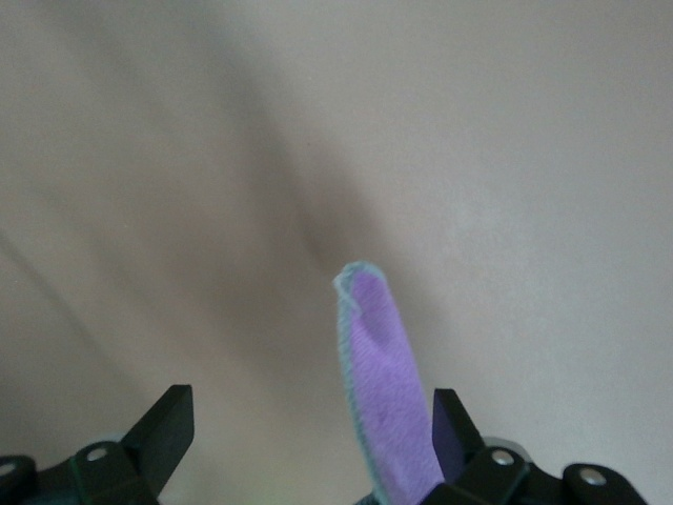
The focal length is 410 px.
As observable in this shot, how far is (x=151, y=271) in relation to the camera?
18.16 inches

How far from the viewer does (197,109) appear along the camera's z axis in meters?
0.40

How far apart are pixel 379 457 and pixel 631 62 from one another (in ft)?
1.35

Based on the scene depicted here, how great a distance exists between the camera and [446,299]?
0.46 m

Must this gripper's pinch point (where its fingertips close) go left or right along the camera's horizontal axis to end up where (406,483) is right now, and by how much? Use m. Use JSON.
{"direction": "right", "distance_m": 0.045}

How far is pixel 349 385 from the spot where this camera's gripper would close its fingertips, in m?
0.07

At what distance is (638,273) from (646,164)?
119mm

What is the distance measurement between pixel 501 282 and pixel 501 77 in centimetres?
21.1

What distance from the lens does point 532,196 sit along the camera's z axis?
418 millimetres

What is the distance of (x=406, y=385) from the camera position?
24.2cm

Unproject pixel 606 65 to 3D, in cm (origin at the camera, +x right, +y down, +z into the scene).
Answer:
(24.7, -17.7, 37.4)

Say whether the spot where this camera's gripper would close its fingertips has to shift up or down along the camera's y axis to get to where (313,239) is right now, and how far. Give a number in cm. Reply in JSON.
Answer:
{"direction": "up", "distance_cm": 8.1}

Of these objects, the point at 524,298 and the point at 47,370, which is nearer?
the point at 524,298

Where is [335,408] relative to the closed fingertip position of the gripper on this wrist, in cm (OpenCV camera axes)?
(0.5, 12.9, 35.0)

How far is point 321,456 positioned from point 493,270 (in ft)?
1.08

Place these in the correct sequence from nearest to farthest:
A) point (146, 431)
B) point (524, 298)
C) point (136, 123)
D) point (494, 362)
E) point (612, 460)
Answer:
point (146, 431) → point (136, 123) → point (524, 298) → point (494, 362) → point (612, 460)

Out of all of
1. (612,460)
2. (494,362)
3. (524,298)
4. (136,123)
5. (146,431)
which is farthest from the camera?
(612,460)

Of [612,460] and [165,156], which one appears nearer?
[165,156]

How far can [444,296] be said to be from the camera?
0.46m

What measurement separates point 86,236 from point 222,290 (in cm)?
16.0

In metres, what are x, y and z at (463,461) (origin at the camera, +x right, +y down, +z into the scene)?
(0.036, 0.059, 0.117)

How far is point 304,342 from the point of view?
48.4cm

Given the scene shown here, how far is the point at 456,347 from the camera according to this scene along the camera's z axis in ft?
1.58

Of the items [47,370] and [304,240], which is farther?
[47,370]

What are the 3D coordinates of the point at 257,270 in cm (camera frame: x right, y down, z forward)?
(-9.3, 1.6, 45.7)

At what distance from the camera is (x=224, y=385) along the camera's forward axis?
1.670 ft

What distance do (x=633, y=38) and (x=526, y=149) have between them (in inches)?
5.00
